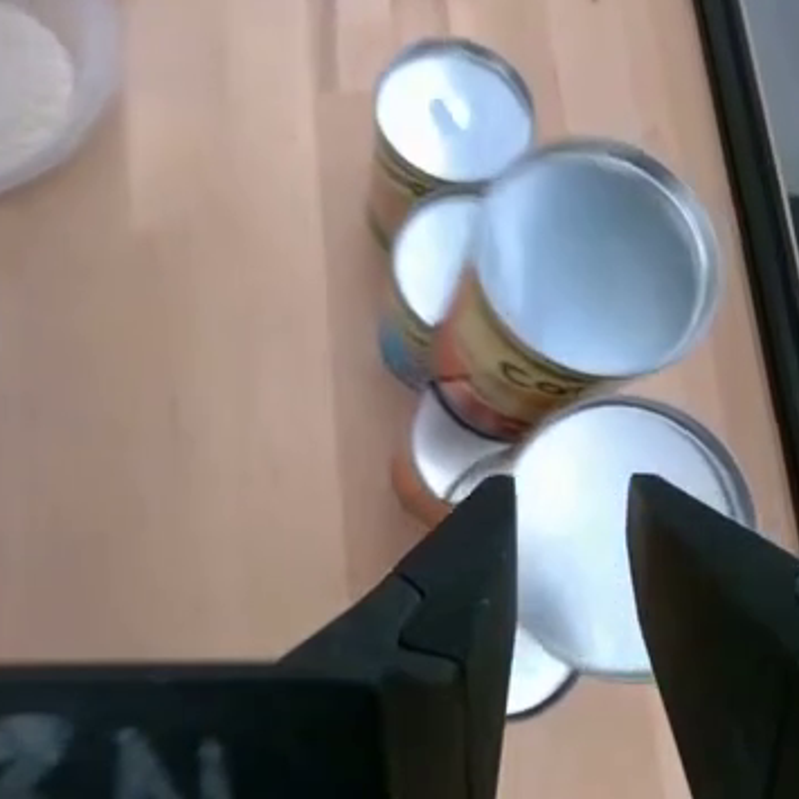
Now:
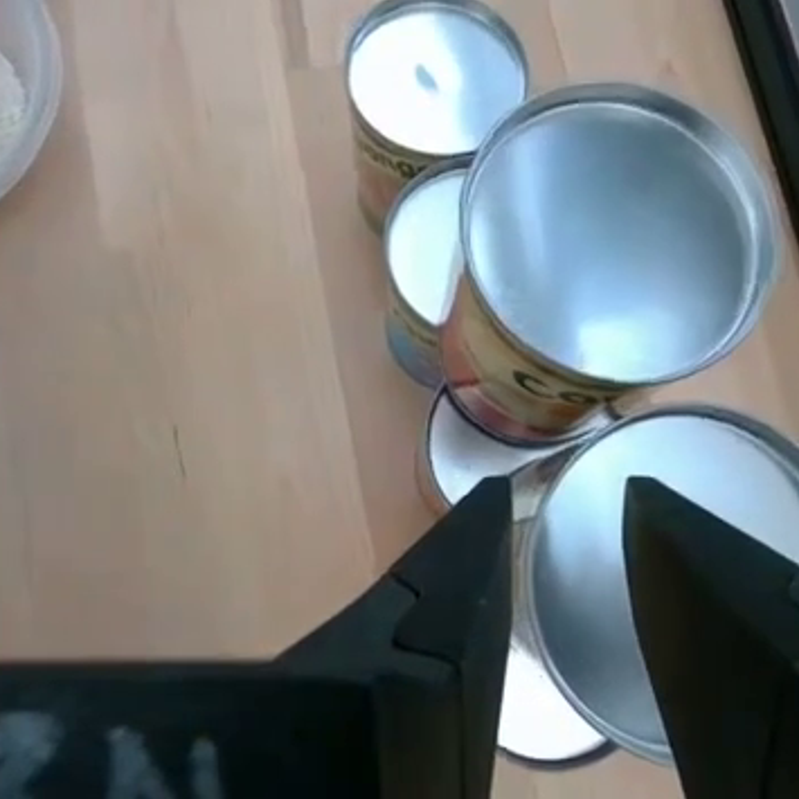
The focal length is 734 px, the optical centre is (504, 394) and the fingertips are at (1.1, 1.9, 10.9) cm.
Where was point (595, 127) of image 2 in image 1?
[591, 174]
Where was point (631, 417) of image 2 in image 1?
[588, 403]
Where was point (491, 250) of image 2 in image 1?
[499, 261]
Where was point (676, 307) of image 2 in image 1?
[638, 322]
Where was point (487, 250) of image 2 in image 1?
[496, 260]
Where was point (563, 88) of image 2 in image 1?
[566, 138]
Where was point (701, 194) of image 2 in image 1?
[666, 235]
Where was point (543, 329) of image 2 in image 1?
[532, 328]
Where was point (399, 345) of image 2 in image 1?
[390, 346]
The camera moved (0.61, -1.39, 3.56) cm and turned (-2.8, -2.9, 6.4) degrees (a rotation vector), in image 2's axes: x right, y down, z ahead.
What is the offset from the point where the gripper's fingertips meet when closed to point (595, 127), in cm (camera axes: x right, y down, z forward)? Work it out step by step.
In image 1: (591, 174)
Lens distortion: small
With the camera's turn undone = (591, 174) rotated by (2.8, 2.9, -6.4) degrees = (603, 122)
Disparity in x = 603 - 595 = 8 px, too small to triangulate
Depth by eye: about 15.1 cm
Right of the camera = (x - centre x) * depth / focal length = (595 - 504) * 15.1 / 734 = 1.9 cm
Down from the camera = (y - centre y) * depth / focal length = (127 - 394) * 15.1 / 734 = -5.5 cm
Offset = (right, down, depth) - fingertips = (1.9, -5.5, 15.1) - (1.1, 1.9, 10.9) = (0.8, -7.4, 4.2) cm
Would closing now pinch that exact spot? no
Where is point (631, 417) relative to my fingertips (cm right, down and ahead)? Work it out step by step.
In image 1: (588, 403)
Lens distortion: small
With the camera's turn undone = (588, 403) rotated by (2.8, 2.9, -6.4) degrees = (624, 356)
Disparity in y = 356 - 417 = -61 px
Pixels from centre = 356 - 394 = -38 px
Depth = (focal length * move down - pixels from centre * move ahead) / disparity = (734 * (-1.39) - (-38) * 3.56) / (-61) = (-1020.26 - (-135.28)) / (-61) = -884.98 / (-61) = 14.5 cm
Right of the camera = (x - centre x) * depth / focal length = (631 - 504) * 14.5 / 734 = 2.5 cm
Down from the camera = (y - centre y) * depth / focal length = (417 - 394) * 14.5 / 734 = 0.5 cm
Offset = (right, down, depth) - fingertips = (2.5, 0.5, 14.5) - (1.1, 1.9, 10.9) = (1.4, -1.4, 3.6) cm
Would closing now pinch that exact spot? no
